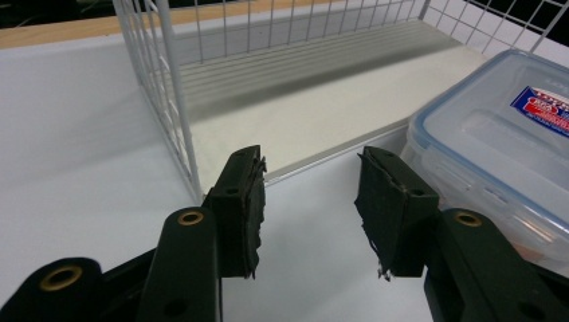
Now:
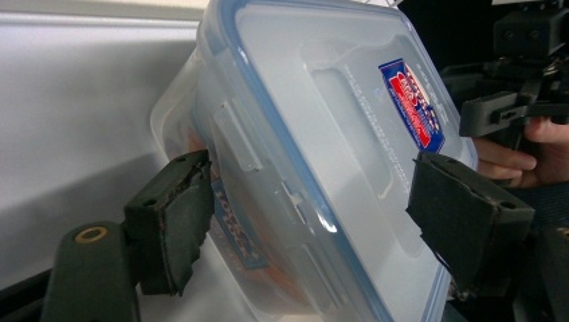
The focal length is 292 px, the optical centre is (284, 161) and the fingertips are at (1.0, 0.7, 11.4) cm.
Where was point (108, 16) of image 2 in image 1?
[347, 147]
